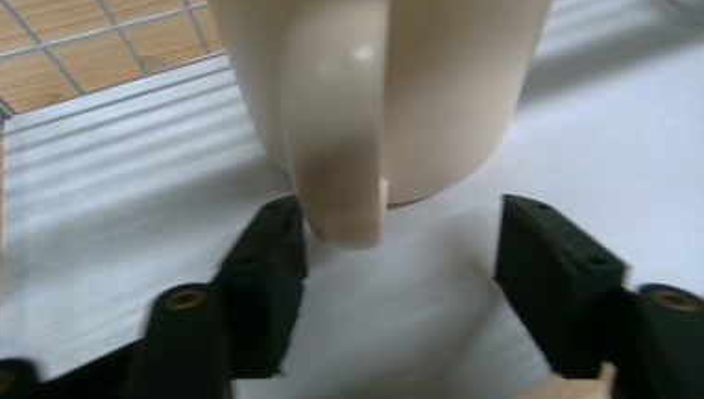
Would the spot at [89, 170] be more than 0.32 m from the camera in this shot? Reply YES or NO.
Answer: NO
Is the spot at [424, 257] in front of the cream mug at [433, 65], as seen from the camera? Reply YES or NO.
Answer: NO
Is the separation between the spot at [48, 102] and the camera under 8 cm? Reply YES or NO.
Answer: NO
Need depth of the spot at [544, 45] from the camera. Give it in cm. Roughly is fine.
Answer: 15 cm
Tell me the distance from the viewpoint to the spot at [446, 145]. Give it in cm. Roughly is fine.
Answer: 10 cm
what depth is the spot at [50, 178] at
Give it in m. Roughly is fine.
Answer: 0.14 m
